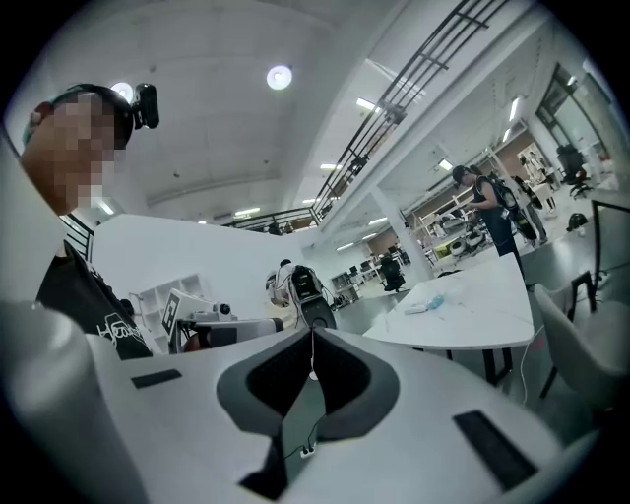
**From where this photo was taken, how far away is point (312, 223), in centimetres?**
538.8 centimetres

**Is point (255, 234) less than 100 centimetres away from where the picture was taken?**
no

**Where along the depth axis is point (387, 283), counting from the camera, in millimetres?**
3952 millimetres

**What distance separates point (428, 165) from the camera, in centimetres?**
302.3 centimetres

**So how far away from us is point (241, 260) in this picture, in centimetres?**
227.7 centimetres

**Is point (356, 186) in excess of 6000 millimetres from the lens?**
no

